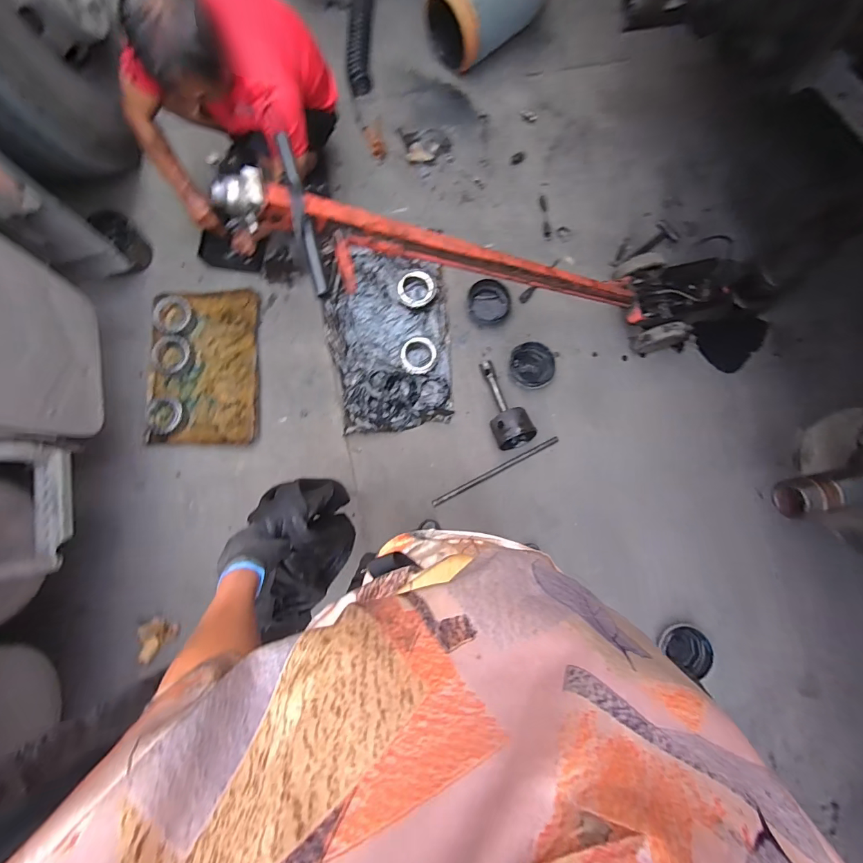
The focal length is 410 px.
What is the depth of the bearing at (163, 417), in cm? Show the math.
Edge pixels: (165, 398), (165, 435)
Physical size ≈ 12.9 cm
Size in pixels = 435 − 398 = 37 px
Distance from the camera = focal length × physical size / size in pixels = 410 × 12.9 / 37 = 142.9 cm
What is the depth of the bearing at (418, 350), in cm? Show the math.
Edge pixels: (418, 336), (418, 375)
Physical size ≈ 14.1 cm
Size in pixels = 375 − 336 = 39 px
Distance from the camera = focal length × physical size / size in pixels = 410 × 14.1 / 39 = 148.2 cm
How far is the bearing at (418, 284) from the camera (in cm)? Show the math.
Edge pixels: (396, 290), (437, 290)
Physical size ≈ 15.1 cm
Size in pixels = 437 − 396 = 41 px
Distance from the camera = focal length × physical size / size in pixels = 410 × 15.1 / 41 = 151.0 cm
